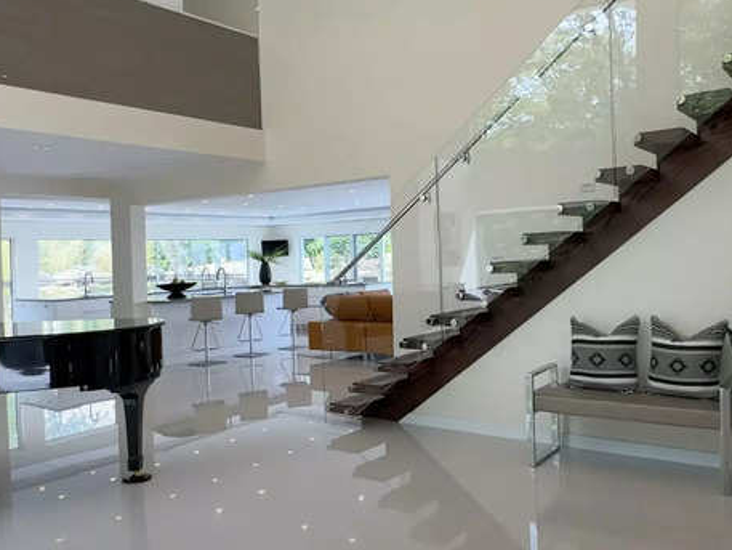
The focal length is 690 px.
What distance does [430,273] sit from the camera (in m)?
5.58

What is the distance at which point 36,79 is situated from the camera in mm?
5661

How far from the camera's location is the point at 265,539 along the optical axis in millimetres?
3583

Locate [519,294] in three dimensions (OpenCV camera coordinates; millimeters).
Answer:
(1167, 144, 5129)

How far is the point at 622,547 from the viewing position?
3264 millimetres

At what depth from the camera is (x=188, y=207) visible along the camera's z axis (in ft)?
42.0

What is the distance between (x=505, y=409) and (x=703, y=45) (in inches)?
118

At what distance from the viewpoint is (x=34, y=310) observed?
1085 centimetres

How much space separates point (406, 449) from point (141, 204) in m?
5.82

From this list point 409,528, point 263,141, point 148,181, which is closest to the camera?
point 409,528

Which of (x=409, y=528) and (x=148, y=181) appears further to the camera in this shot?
(x=148, y=181)

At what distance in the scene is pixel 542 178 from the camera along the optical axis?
491 centimetres

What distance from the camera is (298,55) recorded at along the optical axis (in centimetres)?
716

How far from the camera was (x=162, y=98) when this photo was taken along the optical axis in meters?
6.56

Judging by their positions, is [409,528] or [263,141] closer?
[409,528]

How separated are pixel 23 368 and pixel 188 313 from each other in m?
6.02

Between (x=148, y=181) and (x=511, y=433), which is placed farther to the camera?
(x=148, y=181)

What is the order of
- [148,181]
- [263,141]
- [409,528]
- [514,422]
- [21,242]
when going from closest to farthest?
1. [409,528]
2. [514,422]
3. [263,141]
4. [148,181]
5. [21,242]

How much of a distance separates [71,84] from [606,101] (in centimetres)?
433

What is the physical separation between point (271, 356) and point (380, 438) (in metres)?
5.08

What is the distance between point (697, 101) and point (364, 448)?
337 centimetres

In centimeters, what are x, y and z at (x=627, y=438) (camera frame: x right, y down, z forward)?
(185, 115, 477)

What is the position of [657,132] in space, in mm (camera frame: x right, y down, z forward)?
(1904, -931, 4335)
